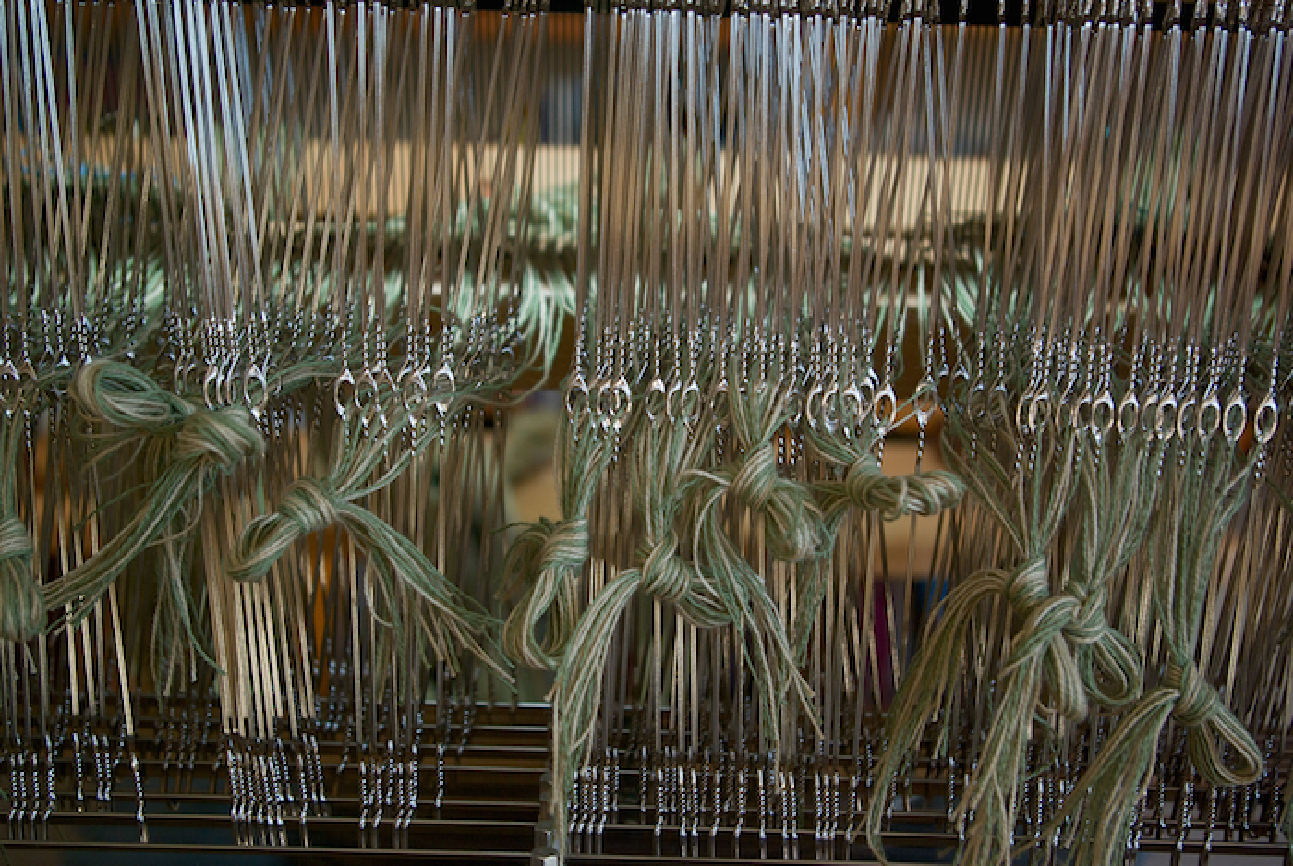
Determine the distance from the tied yarn knot located at [385, 565] to the knotted yarn bow located at [676, 588].
Answer:
about 9.8 cm
What's the physical length of the knotted yarn bow located at [676, 588]?
Answer:
about 13.5 cm
